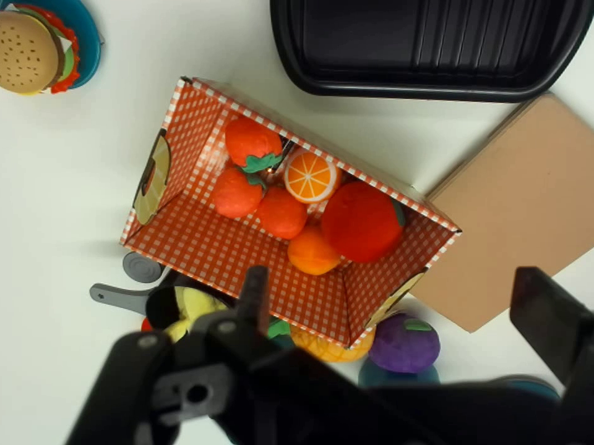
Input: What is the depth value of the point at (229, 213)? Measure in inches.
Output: 18.1 inches or so.
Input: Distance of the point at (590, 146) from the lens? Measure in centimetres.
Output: The point at (590, 146) sits about 43.2 centimetres away.
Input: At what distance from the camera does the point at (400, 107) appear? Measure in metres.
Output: The depth is 0.440 metres.
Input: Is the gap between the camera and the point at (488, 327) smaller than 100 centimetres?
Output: yes
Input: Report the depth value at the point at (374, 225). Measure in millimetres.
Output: The depth is 419 millimetres.
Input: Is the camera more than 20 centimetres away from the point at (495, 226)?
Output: yes
